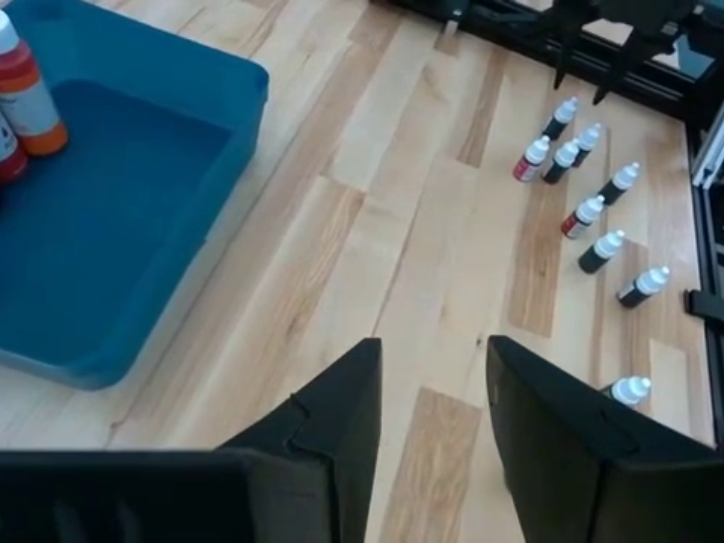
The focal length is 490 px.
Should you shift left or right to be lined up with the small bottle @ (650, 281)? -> I'm going with right.
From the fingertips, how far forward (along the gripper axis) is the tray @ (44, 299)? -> I'd say 7.3 in.
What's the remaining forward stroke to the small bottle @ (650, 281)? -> Still 10.7 in.
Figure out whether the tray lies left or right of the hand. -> The answer is left.
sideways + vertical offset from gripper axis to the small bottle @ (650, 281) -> Go 7.7 in to the right and 3.3 in down.
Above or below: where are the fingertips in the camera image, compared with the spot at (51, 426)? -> In the camera image, the fingertips are above the spot at (51, 426).
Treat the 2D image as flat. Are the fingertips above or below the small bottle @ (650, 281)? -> The fingertips appear below the small bottle @ (650, 281) in the 2D image.
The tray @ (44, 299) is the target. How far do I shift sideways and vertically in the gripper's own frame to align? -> The in-plane displacement from the gripper axis to the tray @ (44, 299) amounts to 9.2 in to the left and 2.5 in down.
